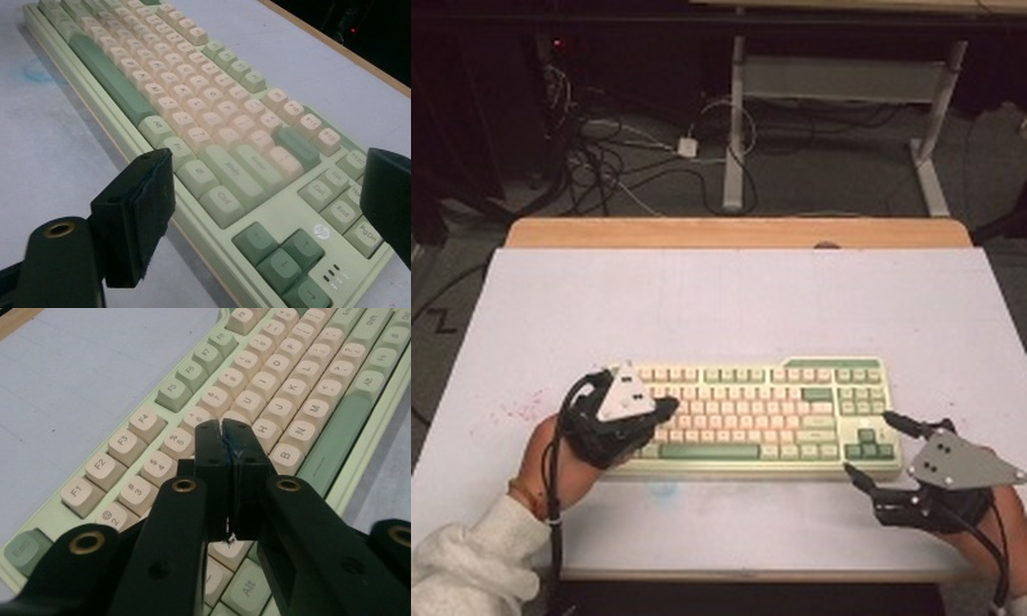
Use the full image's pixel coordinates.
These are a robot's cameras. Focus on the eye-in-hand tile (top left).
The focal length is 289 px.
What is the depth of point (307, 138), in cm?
22.3
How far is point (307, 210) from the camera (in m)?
0.179
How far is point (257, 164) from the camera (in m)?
0.188
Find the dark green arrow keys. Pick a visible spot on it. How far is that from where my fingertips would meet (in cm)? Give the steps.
Where the fingertips would meet: at (268, 175), depth ≈ 11.2 cm
Dark green arrow keys: at (282, 260), depth ≈ 14.6 cm
Ahead = object depth − fingertip depth = 14.6 − 11.2 = 3.4 cm
Right of the fingertips ≈ 1.0 cm
Down from the fingertips ≈ 4.6 cm
Total distance = √(ahead² + right² + down²) = √(3.4² + 1.0² + 4.6²) = 5.8 cm
